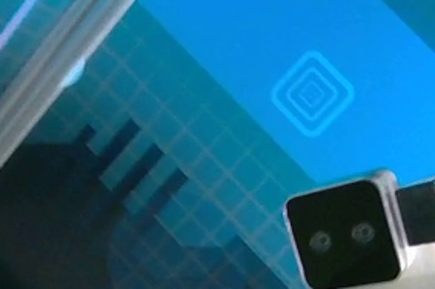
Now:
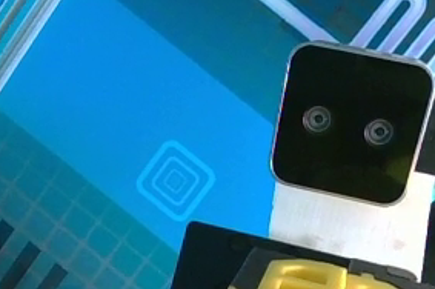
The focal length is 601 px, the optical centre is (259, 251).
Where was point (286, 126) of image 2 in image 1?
moved
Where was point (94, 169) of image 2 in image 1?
[229, 75]
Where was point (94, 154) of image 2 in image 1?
[231, 59]
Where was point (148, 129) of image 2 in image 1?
[290, 37]
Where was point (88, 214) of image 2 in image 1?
[217, 121]
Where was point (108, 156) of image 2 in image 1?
[245, 61]
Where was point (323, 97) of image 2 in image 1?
moved
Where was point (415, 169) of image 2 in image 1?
moved
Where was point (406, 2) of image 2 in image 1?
out of view
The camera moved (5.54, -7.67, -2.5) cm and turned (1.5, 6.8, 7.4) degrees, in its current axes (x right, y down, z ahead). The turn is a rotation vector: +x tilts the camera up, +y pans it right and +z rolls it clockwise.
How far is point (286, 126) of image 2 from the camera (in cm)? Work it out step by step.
Same point in image 1: it moved, so can't triangulate
Depth ≈ 17.6 cm
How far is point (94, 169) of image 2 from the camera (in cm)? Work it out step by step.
Same point in image 1: (229, 75)
Lens distortion: small
Without the rotation = (229, 75) rotated by (-1.5, -6.8, -7.4) degrees = (136, 99)
Shift in y = 99 − 169 = -70 px
Pixels from centre = 99 − 251 = -152 px
Depth = (focal length × move down − pixels from centre × move ahead) / shift = (601 × (-7.67) − (-152) × (-2.5)) / (-70) = (-4609.67 − 380) / (-70) = -4989.67 / (-70) = 71.3 cm
